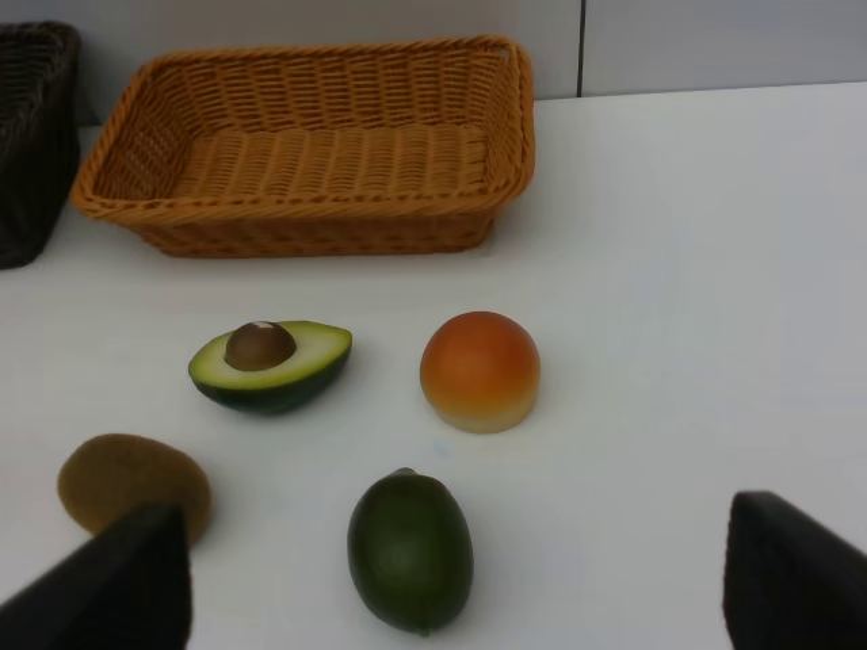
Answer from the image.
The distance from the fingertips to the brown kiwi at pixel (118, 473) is 32 cm.
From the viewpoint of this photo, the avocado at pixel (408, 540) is 35 cm away.
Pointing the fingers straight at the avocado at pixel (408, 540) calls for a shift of 1 cm to the left and 15 cm down.
